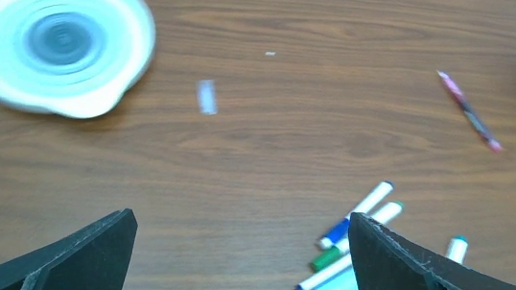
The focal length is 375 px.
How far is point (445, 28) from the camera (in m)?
0.553
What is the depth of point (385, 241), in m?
0.110
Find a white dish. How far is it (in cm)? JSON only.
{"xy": [52, 35], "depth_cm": 39.8}
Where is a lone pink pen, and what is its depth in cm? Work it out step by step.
Location: (469, 111)
Opposite edges: (441, 72), (497, 150)
Span in the image = √((497 − 441)² + (150 − 72)²) = 96 px
Physical span ≈ 12.6 cm
Distance from the camera = focal length × physical span ÷ span in the image = 375 × 12.6 ÷ 96 = 49.2 cm
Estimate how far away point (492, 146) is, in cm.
47.4
